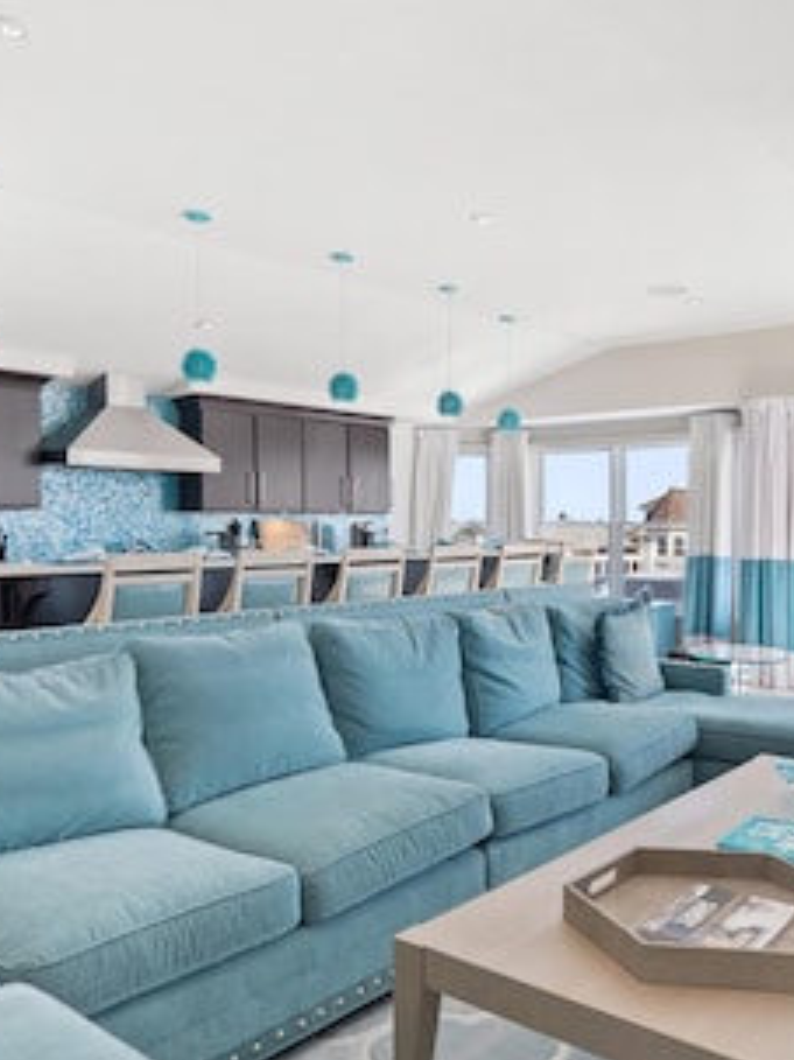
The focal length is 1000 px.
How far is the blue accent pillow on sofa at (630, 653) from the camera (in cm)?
393.0
